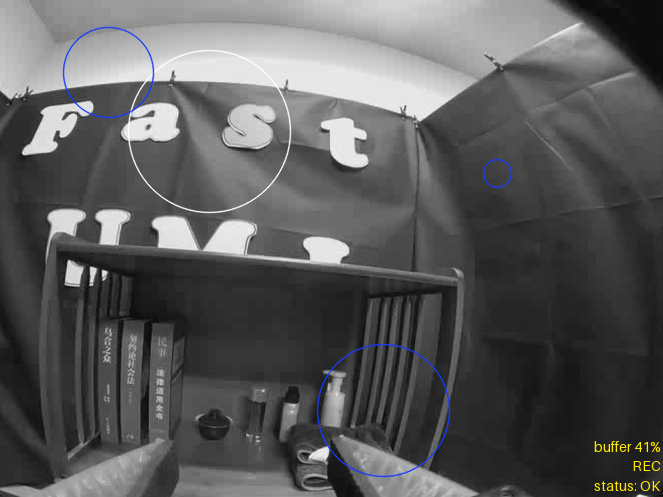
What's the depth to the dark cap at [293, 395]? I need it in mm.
581 millimeters
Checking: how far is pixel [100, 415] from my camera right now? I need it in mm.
390 millimeters
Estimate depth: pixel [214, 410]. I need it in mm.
537 millimeters
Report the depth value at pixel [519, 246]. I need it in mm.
892 millimeters
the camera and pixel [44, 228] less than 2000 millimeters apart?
Yes
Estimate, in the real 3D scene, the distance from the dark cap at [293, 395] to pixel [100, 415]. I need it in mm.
371 millimeters
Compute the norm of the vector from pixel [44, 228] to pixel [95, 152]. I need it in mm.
388 millimeters
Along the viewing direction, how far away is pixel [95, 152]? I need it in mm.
989 millimeters
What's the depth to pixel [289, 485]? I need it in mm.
379 millimeters
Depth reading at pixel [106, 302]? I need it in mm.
474 millimeters
